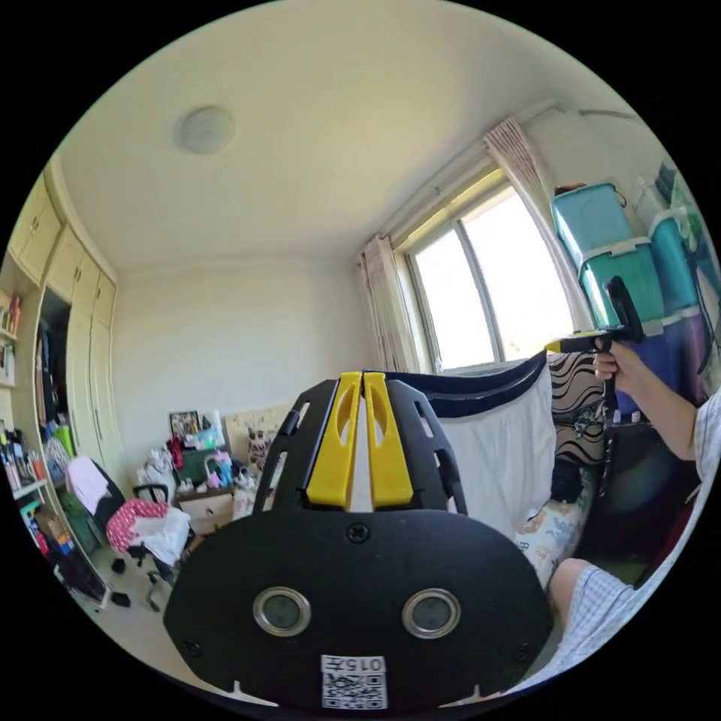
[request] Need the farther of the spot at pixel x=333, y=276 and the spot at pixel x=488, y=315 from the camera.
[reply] the spot at pixel x=333, y=276
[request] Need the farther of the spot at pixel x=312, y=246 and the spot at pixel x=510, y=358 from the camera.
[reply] the spot at pixel x=312, y=246
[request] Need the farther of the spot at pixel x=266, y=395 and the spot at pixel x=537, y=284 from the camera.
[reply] the spot at pixel x=266, y=395
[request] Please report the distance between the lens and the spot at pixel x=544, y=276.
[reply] 117 cm
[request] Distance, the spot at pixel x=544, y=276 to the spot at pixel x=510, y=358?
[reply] 73 cm
